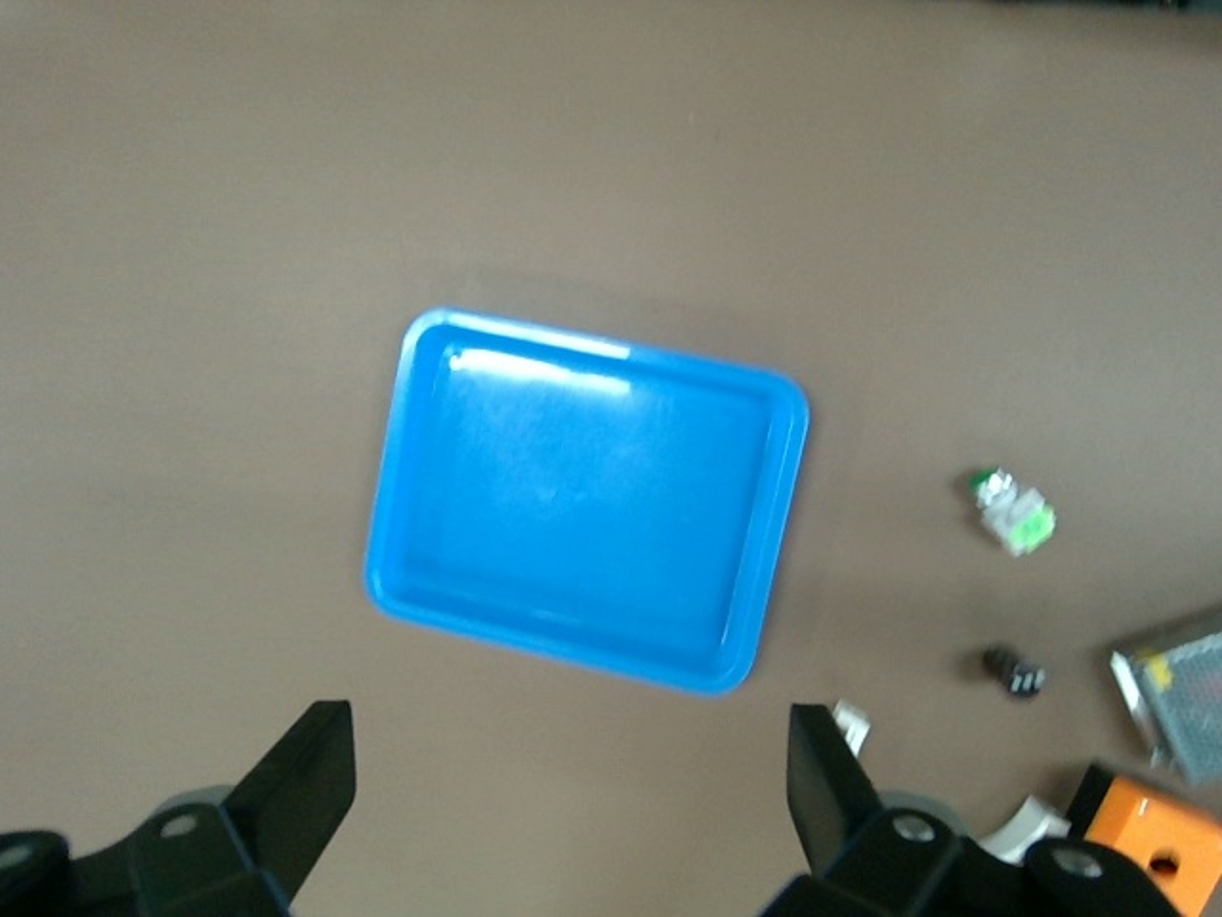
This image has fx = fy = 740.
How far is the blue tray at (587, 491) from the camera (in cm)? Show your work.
Real span ~ 33.0 cm
Edges: (385, 460), (780, 541)
Span in the image = sqrt((780 - 385)**2 + (541 - 460)**2) = 403 px
Depth = focal length * real span / span in the image = 740 * 33.0 / 403 = 60.6 cm
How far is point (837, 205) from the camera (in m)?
0.58
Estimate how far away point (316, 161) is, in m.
0.63
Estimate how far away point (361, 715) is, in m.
0.67
